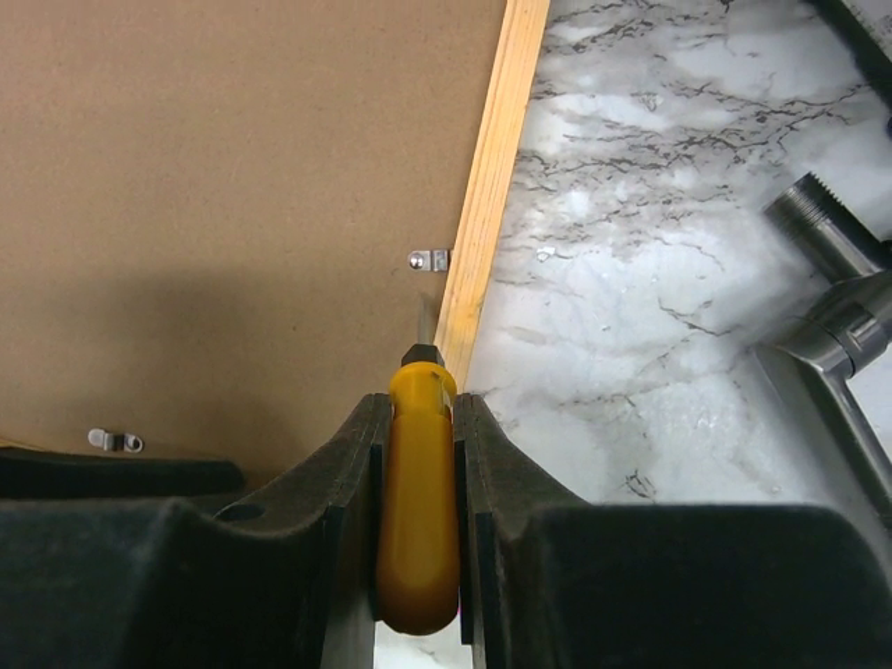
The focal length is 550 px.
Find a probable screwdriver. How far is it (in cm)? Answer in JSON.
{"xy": [416, 572], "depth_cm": 9.4}
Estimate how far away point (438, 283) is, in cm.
20.9
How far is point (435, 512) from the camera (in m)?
0.104
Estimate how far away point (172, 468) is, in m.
0.200
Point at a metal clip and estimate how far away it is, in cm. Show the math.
Location: (423, 261)
Opposite edges: (409, 260), (449, 260)
Apparent size = 449 - 409 = 40 px
True size: about 1.5 cm
Depth = focal length * true size / apparent size = 550 * 1.5 / 40 = 20.6 cm
